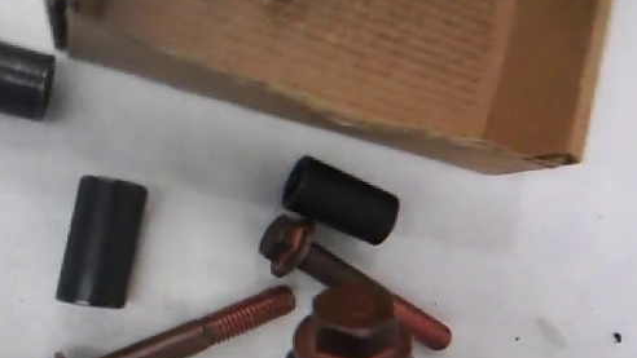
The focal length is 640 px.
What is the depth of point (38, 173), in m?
0.177
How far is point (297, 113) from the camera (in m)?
0.185
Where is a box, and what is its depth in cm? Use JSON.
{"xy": [447, 52], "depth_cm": 22.2}
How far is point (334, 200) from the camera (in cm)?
19.3
